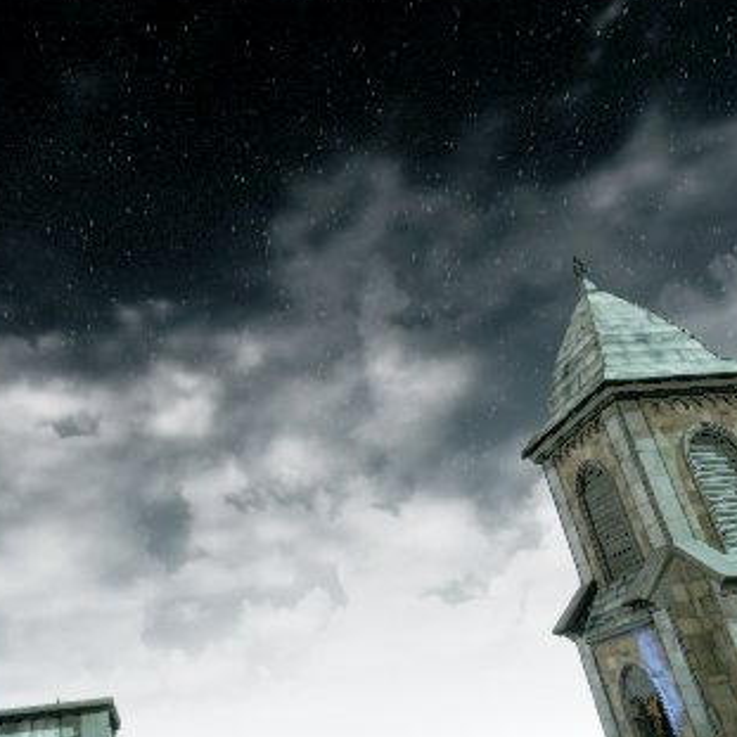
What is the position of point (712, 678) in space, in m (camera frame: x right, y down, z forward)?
(8.34, 8.01, 20.96)

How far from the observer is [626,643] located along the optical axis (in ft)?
76.8

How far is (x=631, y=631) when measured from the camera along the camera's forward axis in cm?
2302

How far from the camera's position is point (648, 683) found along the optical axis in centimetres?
2279

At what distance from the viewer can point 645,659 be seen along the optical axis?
22674mm

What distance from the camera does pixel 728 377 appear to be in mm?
25798

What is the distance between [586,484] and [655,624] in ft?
17.6

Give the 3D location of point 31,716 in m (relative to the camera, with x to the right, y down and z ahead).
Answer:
(-8.10, 8.44, 16.72)

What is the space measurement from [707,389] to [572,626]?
839 cm

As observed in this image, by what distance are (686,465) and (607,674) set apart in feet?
21.9

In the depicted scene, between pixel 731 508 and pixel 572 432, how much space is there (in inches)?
193

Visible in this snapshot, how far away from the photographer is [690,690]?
69.0ft

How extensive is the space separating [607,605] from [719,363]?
27.6 ft

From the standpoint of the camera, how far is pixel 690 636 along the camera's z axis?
70.5ft

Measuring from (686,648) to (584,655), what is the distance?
4.71m

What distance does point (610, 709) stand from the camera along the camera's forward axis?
24.2 metres

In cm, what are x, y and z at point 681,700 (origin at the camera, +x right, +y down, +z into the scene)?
(780, 881, 2143)

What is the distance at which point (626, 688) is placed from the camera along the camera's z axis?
2368cm
